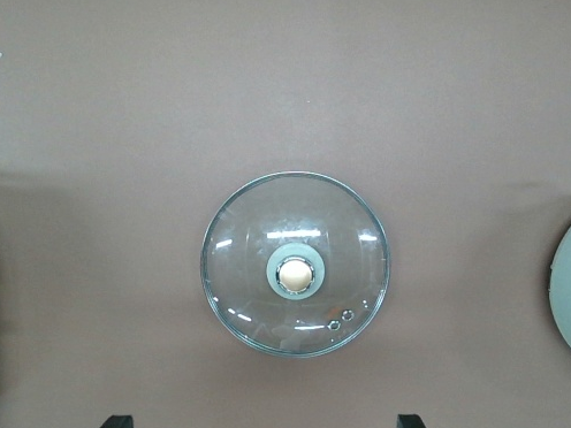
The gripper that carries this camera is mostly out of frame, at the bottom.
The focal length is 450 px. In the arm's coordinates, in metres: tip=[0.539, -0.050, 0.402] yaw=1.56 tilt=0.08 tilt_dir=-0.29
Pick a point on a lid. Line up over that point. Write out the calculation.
Lid: at (295, 251)
Where the gripper would land: (292, 260)
Offset right in the image ~ 0.002 m
Offset up in the image ~ 0.008 m
Image right, in the arm's axes = (cos(yaw), sin(yaw)) = (cos(1.56), sin(1.56)) = (0.011, 1.000)
Image up, in the arm's axes = (-sin(yaw), cos(yaw)) = (-1.000, 0.011)
Move = offset right * image right + offset up * image up = 0.002 * (0.011, 1.000) + 0.008 * (-1.000, 0.011) = (-0.008, 0.002) m
Goal = tip + move = (0.539, -0.050) + (-0.008, 0.002) = (0.531, -0.048) m
Length of the move = sqrt((-0.008)**2 + 0.002**2) = 0.008 m
Already lined up (within 0.02 m)? 0.008 < 0.02, so yes
